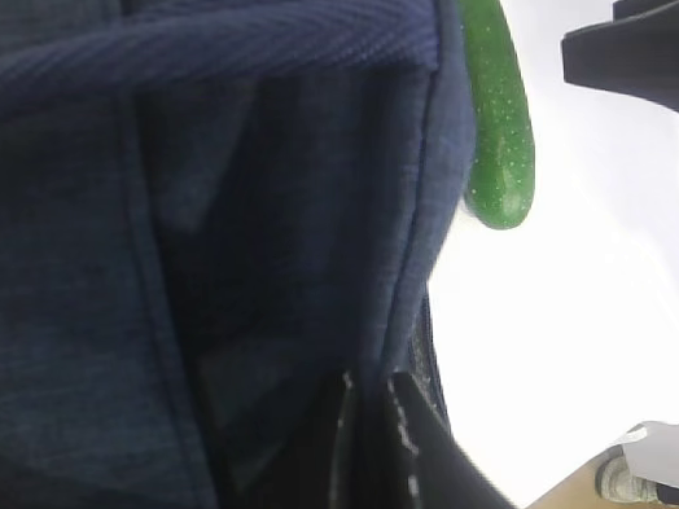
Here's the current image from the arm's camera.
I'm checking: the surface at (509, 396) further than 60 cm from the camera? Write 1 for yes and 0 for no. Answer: 0
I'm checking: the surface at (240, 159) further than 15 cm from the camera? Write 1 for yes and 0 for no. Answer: 0
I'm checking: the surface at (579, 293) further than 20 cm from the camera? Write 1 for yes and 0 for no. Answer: 1
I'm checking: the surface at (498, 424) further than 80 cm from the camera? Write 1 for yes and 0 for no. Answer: 0
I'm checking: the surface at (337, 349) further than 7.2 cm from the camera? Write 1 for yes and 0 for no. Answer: 1
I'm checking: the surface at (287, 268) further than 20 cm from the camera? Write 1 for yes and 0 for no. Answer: 0
